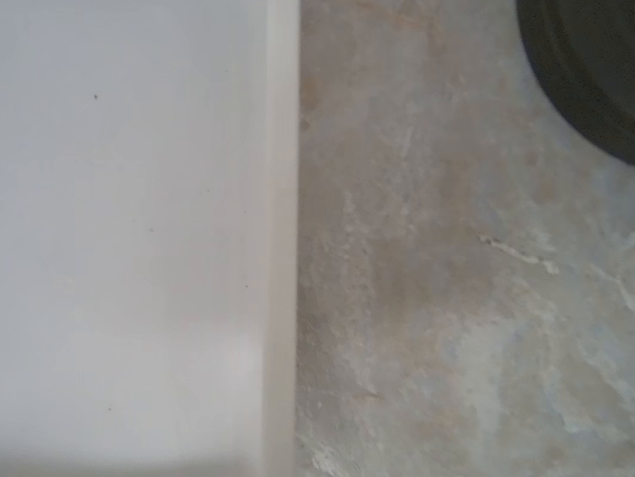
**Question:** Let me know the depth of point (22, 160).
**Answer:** It's roughly 5.2 inches from the lens.

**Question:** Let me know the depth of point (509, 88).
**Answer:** It's roughly 5.7 inches from the lens.

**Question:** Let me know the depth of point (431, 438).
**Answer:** It's roughly 5.6 inches from the lens.

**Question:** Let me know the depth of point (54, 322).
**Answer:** It's roughly 5.2 inches from the lens.

